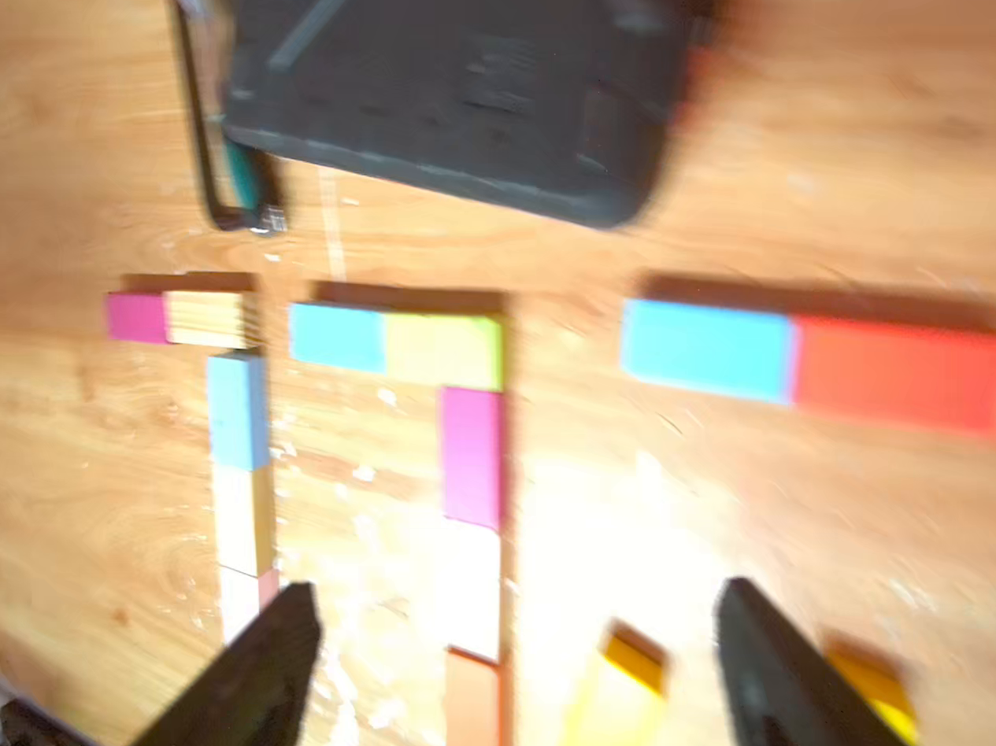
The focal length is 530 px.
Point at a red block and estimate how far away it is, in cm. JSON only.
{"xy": [921, 377], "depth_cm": 17.2}
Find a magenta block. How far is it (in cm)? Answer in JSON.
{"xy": [469, 410], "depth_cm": 24.2}
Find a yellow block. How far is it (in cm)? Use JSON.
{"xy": [443, 351], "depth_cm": 24.4}
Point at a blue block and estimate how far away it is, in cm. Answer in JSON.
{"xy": [721, 351], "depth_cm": 19.6}
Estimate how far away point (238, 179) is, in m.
0.276
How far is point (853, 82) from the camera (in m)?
0.185
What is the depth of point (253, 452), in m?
0.308
